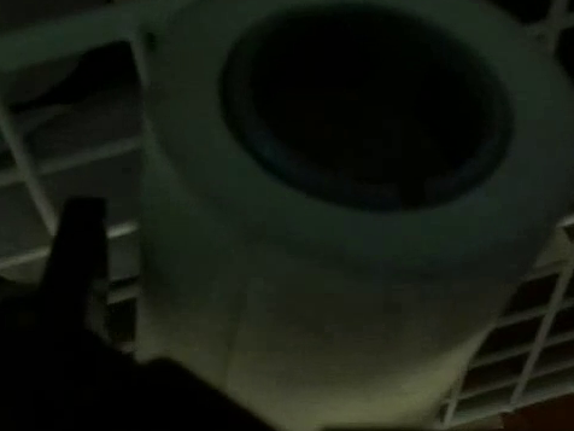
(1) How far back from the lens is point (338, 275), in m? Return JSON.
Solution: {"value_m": 0.115}
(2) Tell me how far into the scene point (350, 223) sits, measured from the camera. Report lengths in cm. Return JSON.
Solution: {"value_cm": 11.6}
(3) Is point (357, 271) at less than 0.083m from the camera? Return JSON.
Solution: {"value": false}
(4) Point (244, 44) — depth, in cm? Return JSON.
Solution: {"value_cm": 13.0}
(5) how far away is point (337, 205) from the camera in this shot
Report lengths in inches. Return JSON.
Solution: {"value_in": 4.6}
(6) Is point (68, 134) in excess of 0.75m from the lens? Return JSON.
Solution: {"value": false}
